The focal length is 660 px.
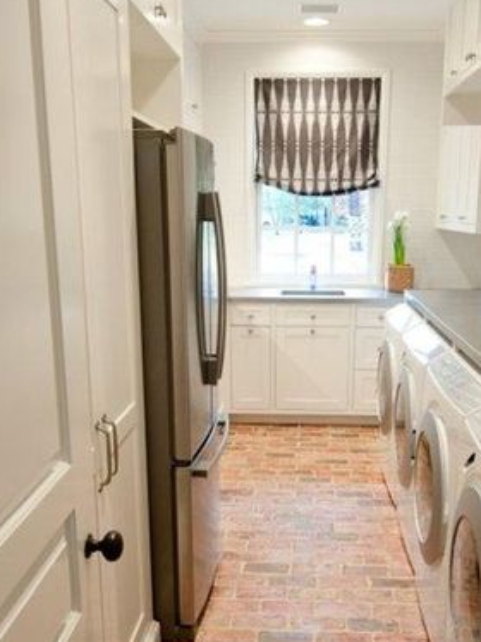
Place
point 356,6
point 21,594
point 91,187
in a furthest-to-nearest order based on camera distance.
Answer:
point 356,6, point 91,187, point 21,594

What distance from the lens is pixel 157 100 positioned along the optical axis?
2781 mm

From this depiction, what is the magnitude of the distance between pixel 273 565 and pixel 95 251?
1.74 meters

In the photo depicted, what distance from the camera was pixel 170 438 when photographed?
2.22 meters

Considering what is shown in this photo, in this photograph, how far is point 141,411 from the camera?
2.17m

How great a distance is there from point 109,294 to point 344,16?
3470 mm

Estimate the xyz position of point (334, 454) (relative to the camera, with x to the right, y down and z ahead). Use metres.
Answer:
(0.60, 0.86, 4.16)

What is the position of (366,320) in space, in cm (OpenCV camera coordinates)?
(87, 0, 449)

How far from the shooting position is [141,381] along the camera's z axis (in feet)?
7.08

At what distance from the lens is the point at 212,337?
2.45 metres

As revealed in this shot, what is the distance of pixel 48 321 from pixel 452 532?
4.20 feet

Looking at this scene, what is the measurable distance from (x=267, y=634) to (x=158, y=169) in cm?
166

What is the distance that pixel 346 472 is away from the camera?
384 cm

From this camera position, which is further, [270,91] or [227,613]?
[270,91]

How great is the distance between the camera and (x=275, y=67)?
494 cm

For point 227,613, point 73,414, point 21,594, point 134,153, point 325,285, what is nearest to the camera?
point 21,594

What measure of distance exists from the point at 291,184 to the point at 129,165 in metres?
3.11

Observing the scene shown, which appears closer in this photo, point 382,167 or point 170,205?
point 170,205

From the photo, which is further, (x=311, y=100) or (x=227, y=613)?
(x=311, y=100)

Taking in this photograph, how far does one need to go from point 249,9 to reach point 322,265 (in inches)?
72.3

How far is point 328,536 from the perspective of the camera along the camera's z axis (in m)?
3.06

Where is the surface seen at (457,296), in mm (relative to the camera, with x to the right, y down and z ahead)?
(1192, -136, 3553)

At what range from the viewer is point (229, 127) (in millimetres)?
5034
